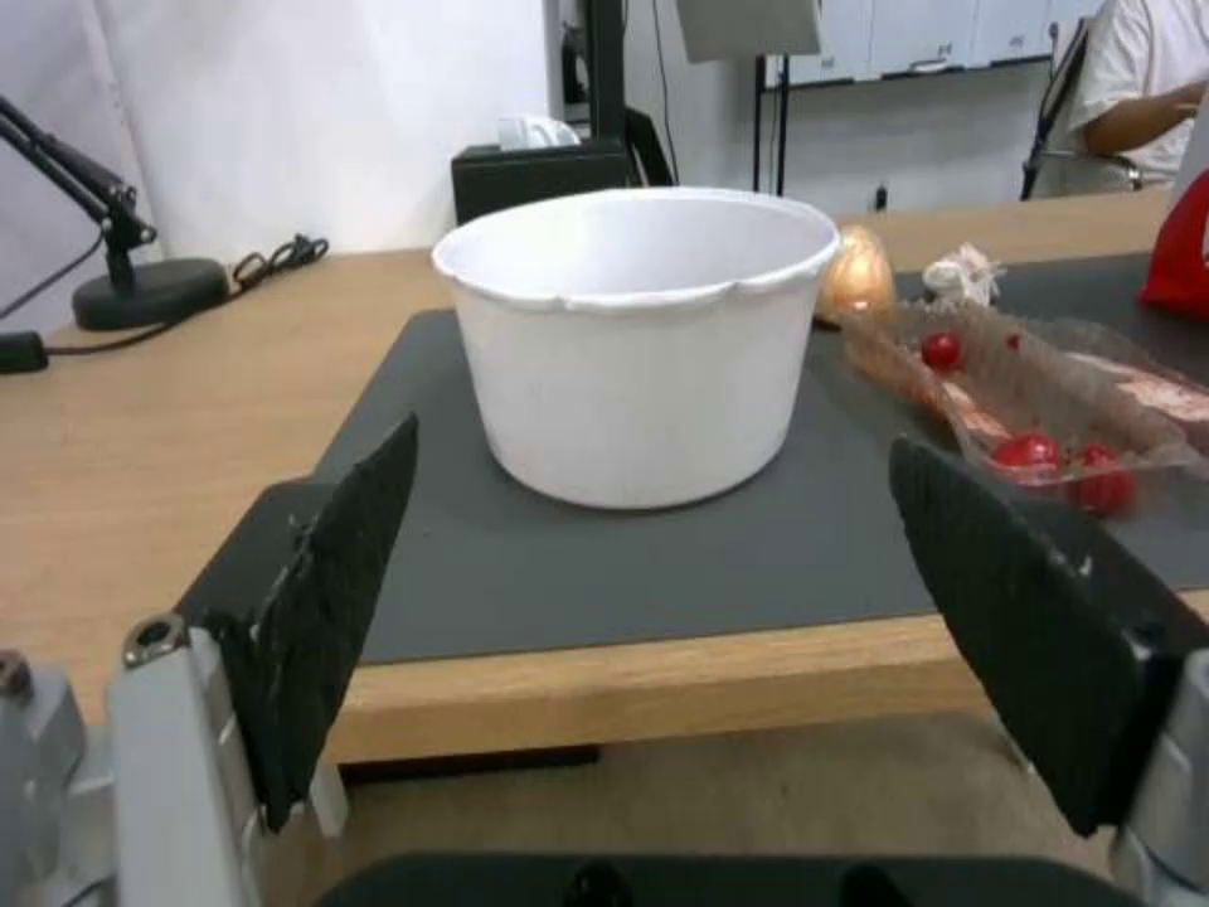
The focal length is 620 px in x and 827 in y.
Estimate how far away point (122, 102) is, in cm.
76.2
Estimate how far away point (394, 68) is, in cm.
76.7
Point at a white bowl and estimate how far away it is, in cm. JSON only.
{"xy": [636, 340], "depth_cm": 27.9}
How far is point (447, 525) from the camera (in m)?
0.333
